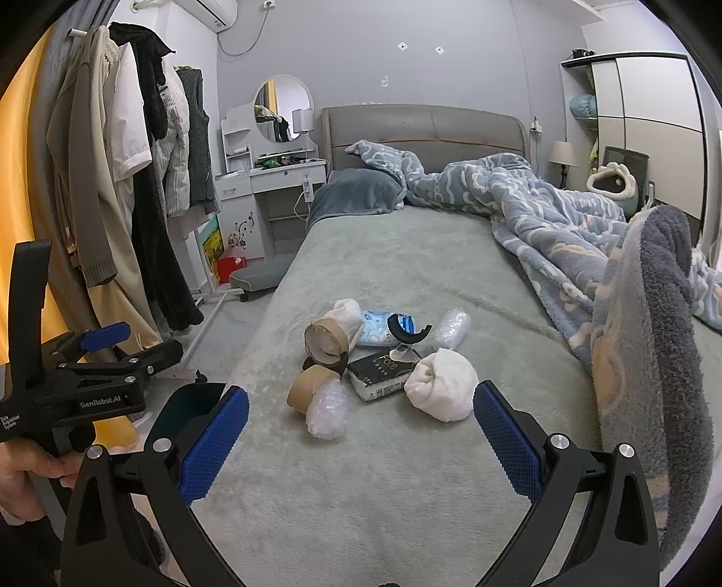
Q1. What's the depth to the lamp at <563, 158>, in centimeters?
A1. 158.3 cm

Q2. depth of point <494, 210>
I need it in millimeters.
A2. 852 mm

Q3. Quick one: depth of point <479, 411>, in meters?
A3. 0.102 m

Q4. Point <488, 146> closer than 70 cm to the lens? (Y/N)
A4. N

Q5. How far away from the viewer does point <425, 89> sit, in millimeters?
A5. 1549 mm

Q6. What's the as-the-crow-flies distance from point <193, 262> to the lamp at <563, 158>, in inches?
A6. 110.0 in

